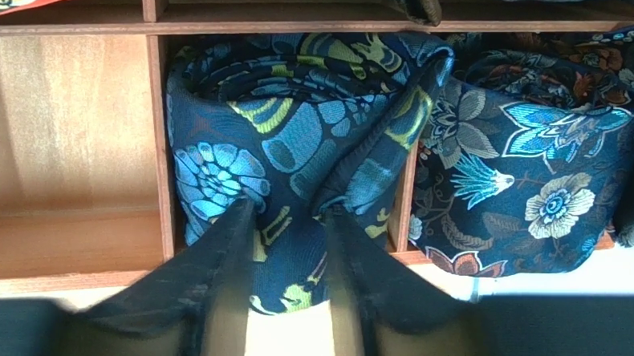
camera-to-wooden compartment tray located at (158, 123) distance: 16 cm.
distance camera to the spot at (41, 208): 21 cm.
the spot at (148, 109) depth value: 20 cm.
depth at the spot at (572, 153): 16 cm.
